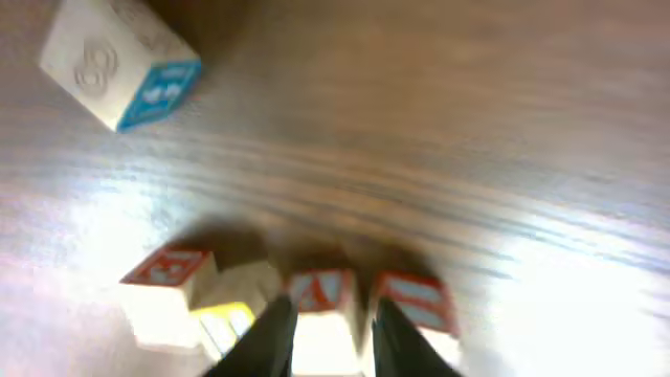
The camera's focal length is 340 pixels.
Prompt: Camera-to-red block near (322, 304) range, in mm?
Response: 127 millimetres

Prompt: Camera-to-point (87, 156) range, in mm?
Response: 151 millimetres

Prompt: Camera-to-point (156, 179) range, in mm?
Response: 149 millimetres

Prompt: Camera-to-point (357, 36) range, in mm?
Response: 113 millimetres

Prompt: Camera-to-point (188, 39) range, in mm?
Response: 124 millimetres

